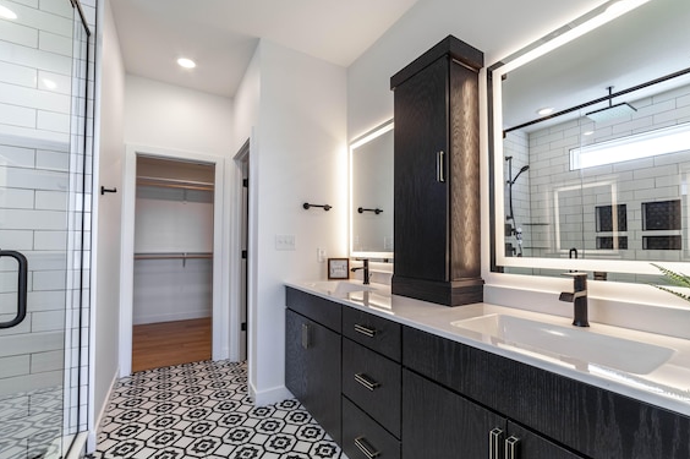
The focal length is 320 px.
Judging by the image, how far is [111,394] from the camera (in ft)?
7.69

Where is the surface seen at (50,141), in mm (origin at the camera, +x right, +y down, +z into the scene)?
(-1578, -470, 1727)

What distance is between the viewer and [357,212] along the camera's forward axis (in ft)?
8.54

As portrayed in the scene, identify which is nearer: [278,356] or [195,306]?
[278,356]

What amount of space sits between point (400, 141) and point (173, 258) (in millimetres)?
3849

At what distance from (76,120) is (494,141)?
7.50ft

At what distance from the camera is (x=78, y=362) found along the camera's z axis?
1.75 metres

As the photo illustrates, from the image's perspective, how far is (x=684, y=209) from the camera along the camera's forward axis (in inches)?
41.0

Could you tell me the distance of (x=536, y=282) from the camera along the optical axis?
1.41m

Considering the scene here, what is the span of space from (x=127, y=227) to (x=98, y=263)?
1.01 m

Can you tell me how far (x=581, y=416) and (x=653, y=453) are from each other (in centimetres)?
12

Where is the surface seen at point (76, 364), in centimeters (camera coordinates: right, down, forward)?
(-149, 75, 174)

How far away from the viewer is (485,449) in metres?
0.90

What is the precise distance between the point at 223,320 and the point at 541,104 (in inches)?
119

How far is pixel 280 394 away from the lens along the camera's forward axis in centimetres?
230

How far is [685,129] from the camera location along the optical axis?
3.45 feet

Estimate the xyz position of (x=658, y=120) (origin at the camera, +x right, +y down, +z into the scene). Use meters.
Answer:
(1.08, -0.37, 1.11)

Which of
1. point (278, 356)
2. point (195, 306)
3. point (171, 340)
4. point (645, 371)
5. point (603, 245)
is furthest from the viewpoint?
point (195, 306)

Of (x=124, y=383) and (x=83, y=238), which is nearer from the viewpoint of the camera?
(x=83, y=238)

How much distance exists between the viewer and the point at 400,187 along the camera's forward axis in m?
1.84

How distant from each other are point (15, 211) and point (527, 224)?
8.13ft

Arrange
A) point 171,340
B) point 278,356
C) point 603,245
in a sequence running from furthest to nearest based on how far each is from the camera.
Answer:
1. point 171,340
2. point 278,356
3. point 603,245

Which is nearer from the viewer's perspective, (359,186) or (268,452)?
(268,452)
